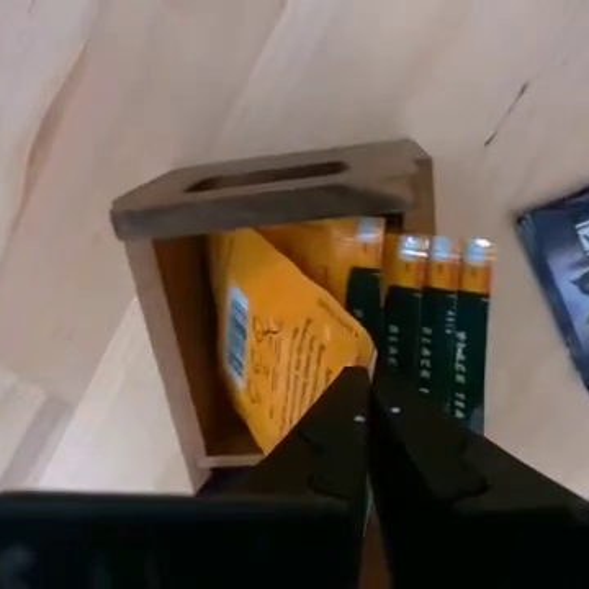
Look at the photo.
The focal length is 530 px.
Using the camera's axis convention (x right, y down, z forward), give the vector in inches that goes from the gripper's fingertips to the orange sachet. Answer: [-0.6, -0.3, 0.4]
